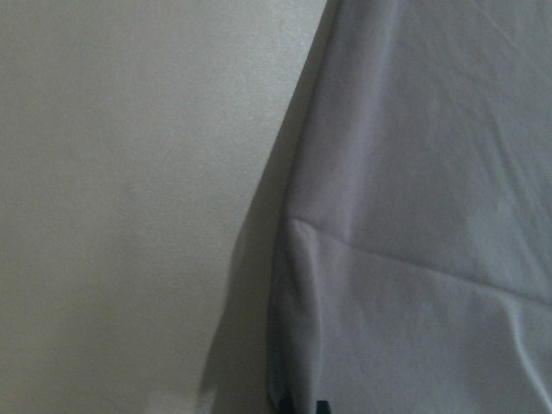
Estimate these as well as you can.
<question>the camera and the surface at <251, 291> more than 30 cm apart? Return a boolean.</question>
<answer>false</answer>
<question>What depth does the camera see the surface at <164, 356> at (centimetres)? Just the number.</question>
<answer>14.7</answer>
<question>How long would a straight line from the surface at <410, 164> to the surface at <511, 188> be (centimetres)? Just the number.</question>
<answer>9.6</answer>
